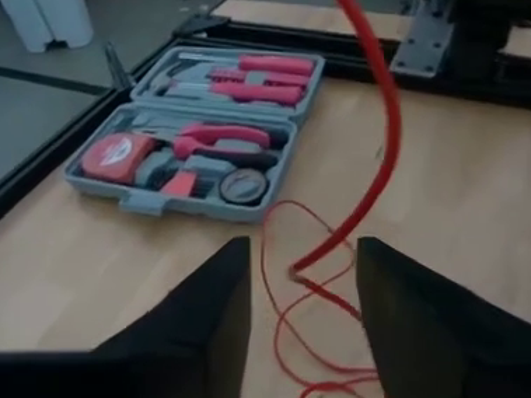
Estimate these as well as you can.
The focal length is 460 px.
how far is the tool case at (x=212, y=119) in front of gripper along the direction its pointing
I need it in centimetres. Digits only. 36.7
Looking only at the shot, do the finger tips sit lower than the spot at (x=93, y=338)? no
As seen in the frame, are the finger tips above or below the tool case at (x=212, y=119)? below
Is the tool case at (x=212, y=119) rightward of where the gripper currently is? no
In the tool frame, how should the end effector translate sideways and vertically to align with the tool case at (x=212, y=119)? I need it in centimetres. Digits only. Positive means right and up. -6.5, -4.6
